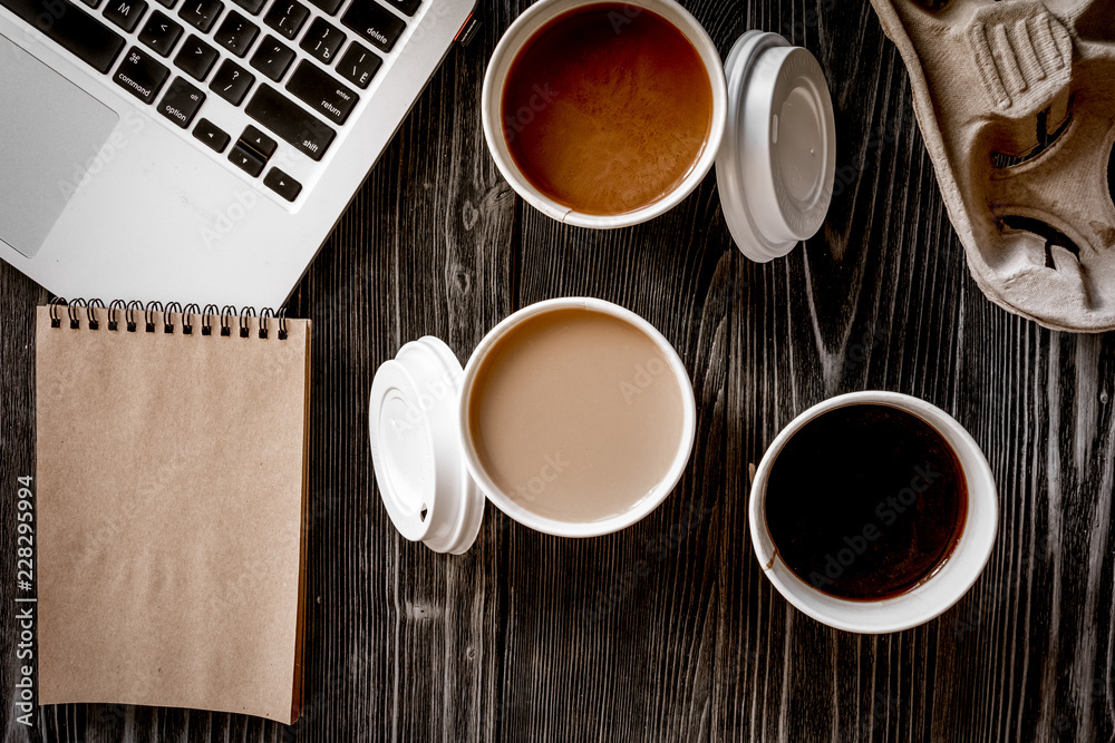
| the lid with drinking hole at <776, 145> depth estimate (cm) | 31.0 |
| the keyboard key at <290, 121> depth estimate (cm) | 32.6 |
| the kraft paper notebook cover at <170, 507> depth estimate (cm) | 35.0 |
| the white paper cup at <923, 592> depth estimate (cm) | 30.4 |
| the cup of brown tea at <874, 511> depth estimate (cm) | 31.7 |
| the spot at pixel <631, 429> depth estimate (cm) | 31.3 |
